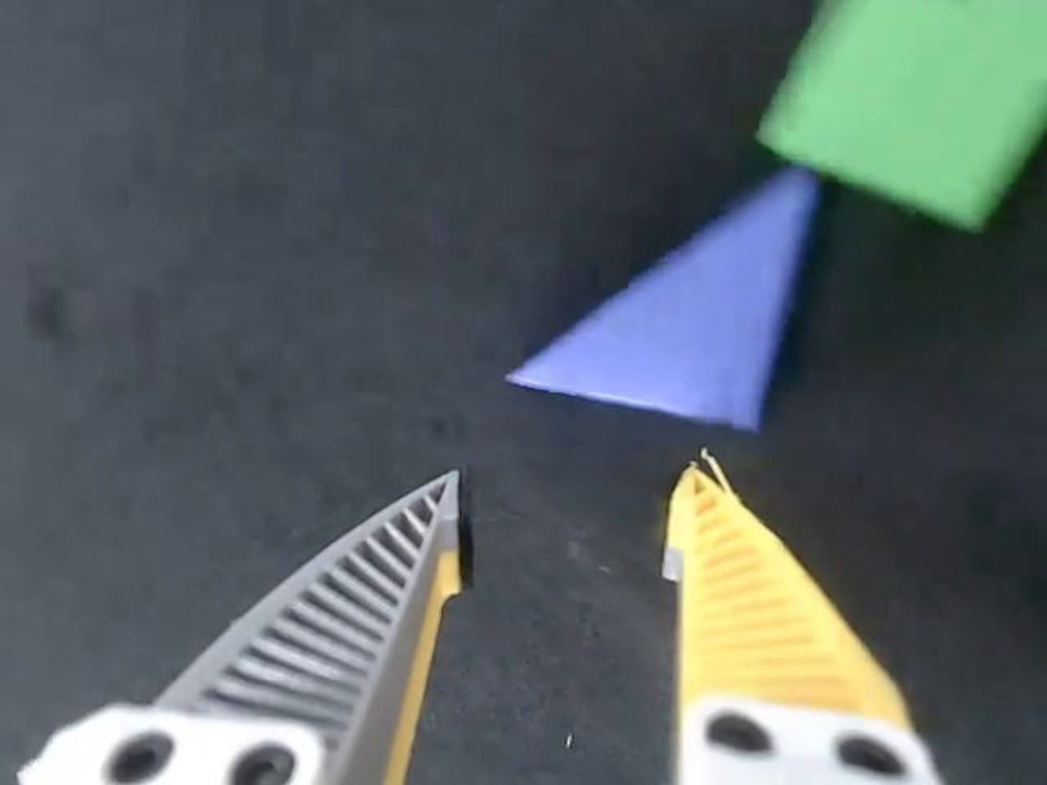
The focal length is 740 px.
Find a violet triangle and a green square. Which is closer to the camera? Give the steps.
Violet triangle: at (687, 327), depth: about 14.6 cm
Green square: at (908, 98), depth: about 12.0 cm
Depths: 12.0 < 14.6
Answer: green square
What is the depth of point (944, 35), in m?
0.116
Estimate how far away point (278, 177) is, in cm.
17.4
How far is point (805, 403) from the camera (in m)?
0.141
